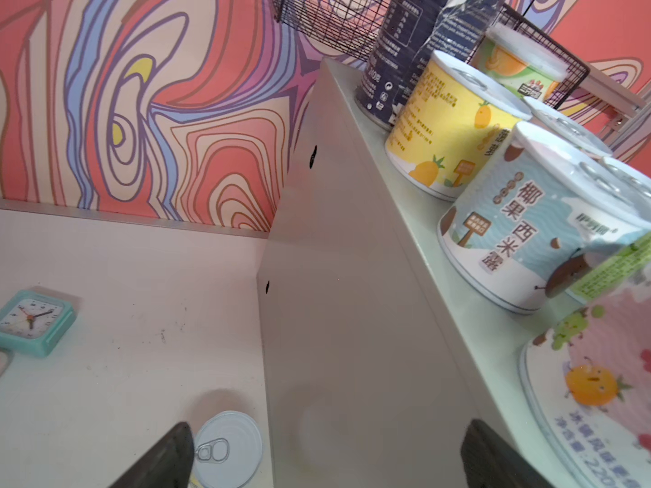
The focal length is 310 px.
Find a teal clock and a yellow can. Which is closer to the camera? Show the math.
Teal clock: pixel (26, 327), depth ~ 36.0 cm
Yellow can: pixel (459, 116), depth ~ 18.3 cm
Comparison: 18.3 < 36.0
Answer: yellow can
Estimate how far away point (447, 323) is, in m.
0.144
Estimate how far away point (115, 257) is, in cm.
48.4
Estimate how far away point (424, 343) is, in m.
0.157
